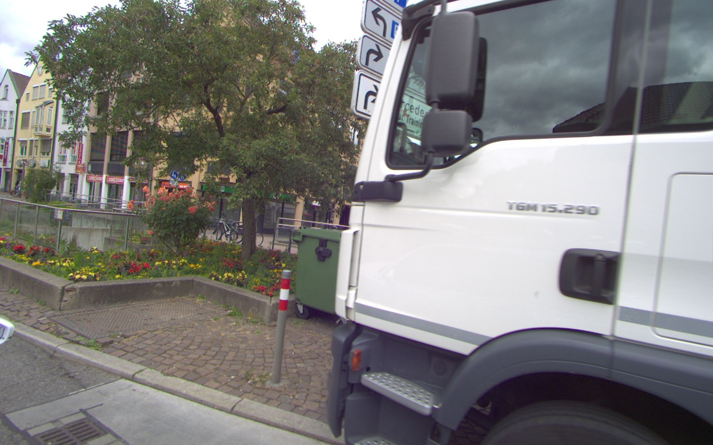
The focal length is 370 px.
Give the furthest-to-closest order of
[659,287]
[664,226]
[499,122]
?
[499,122]
[659,287]
[664,226]

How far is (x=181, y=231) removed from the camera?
7937 mm

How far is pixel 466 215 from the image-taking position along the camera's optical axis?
59.8 inches

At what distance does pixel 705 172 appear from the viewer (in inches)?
45.7

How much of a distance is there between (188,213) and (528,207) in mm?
7369

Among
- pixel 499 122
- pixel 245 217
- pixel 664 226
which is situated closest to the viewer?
pixel 664 226

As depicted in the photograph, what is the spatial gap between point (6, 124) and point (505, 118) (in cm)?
6744

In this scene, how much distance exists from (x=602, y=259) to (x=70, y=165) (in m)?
49.3

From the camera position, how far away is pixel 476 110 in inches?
62.9

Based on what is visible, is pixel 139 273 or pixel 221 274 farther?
pixel 221 274

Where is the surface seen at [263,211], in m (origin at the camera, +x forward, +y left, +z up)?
(11.81, 3.05, 0.67)

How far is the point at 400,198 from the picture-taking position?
5.75ft

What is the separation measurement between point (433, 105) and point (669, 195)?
2.83 ft

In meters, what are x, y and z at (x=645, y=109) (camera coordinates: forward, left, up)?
(1.30, -1.02, 0.42)

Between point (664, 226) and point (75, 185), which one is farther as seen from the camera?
point (75, 185)

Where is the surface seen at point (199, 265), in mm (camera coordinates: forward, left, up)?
(7017, 3029, -615)

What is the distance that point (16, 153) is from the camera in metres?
46.2

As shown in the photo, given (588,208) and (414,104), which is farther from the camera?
(414,104)

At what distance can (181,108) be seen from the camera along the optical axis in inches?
225

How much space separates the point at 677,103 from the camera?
133 centimetres

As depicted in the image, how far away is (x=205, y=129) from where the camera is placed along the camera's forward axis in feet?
21.0

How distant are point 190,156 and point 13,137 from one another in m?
58.9

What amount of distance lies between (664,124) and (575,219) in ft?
1.43
